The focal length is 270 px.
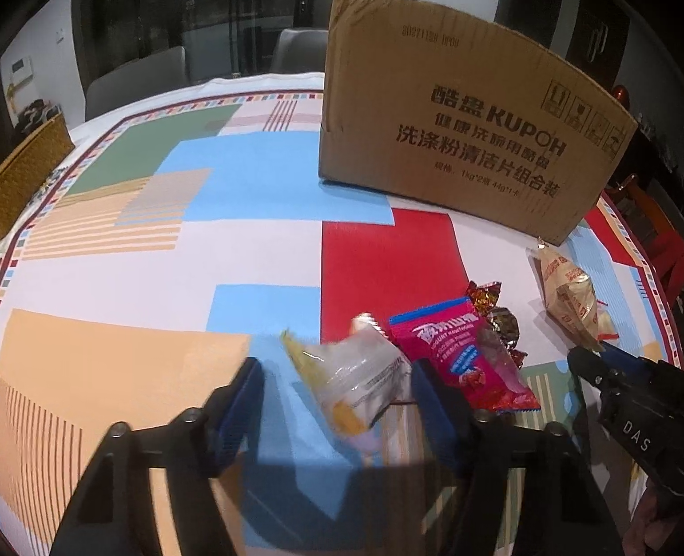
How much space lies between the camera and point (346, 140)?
17.4cm

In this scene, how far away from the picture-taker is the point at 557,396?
0.401 ft

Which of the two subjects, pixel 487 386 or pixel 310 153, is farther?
pixel 310 153

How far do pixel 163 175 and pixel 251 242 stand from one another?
148 millimetres

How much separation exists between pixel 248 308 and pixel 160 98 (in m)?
0.606

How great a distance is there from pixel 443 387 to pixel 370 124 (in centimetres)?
16.0

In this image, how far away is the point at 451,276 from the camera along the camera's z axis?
6.59 inches

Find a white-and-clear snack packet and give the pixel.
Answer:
(349, 380)

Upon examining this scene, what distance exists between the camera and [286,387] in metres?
0.119

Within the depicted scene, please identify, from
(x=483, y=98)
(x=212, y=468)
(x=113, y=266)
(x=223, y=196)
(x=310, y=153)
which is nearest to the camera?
(x=212, y=468)

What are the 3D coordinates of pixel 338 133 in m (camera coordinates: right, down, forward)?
(-0.002, -0.100, 0.170)

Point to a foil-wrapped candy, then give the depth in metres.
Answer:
[499,317], 0.134 metres

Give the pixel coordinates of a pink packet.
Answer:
[459, 357]

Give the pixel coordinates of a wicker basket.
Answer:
(20, 167)

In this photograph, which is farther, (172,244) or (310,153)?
(310,153)

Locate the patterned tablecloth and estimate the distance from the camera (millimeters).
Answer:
(117, 353), 114 millimeters

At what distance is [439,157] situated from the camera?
169mm

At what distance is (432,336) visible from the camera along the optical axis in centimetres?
12.3

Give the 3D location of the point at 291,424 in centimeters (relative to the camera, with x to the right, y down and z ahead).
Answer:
(-2.3, 6.6, 10.9)

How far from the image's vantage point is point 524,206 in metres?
0.179

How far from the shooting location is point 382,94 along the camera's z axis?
141mm

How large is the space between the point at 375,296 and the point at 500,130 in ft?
0.454
